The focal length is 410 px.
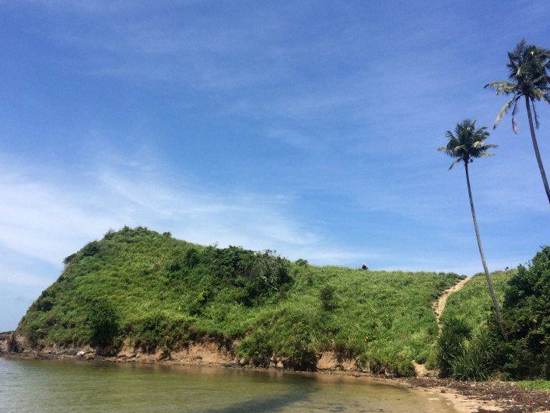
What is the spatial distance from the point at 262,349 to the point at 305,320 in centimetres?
473

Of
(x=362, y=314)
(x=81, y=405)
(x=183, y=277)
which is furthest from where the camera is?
(x=183, y=277)

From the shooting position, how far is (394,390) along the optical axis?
24.3 m

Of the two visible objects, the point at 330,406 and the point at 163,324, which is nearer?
the point at 330,406

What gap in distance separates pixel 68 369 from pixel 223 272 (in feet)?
75.2

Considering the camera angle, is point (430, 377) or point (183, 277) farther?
point (183, 277)

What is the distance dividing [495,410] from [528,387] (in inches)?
248

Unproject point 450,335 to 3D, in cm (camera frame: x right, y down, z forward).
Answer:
(1189, 879, 2857)

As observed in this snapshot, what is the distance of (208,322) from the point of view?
139ft

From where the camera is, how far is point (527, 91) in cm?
2370

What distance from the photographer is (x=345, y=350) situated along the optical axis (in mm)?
34555

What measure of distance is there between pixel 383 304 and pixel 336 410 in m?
24.7

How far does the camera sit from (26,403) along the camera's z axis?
17078mm

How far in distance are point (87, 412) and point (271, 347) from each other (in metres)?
23.1

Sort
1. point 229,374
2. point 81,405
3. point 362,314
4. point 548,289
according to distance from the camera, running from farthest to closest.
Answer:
point 362,314
point 229,374
point 548,289
point 81,405

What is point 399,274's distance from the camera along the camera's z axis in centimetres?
5156

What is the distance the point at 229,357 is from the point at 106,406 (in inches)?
909

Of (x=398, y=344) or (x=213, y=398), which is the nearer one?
(x=213, y=398)

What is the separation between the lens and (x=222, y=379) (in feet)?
91.8

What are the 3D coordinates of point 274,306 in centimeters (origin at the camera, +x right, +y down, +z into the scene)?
(-17, 1065, 4334)

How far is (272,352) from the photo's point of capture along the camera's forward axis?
36.9 m

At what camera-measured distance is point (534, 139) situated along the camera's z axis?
24.0 meters

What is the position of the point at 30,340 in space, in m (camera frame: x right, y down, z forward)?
(-28.37, 15.54, 45.74)
